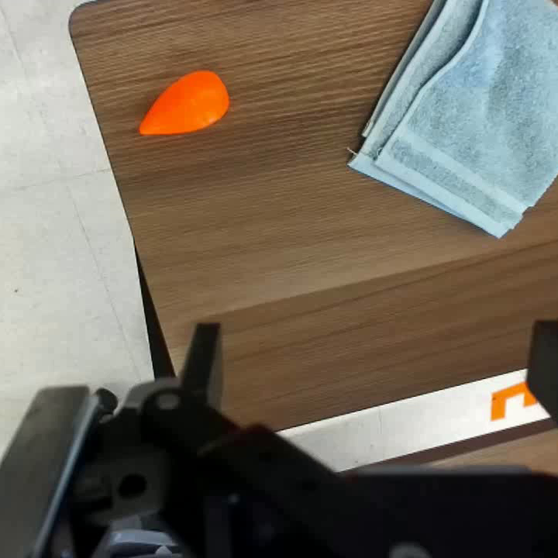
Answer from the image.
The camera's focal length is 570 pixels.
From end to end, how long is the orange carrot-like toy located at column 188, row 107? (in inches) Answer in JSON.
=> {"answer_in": 2.8}
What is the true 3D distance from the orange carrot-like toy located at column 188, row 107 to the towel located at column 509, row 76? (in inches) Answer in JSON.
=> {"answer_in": 10.4}
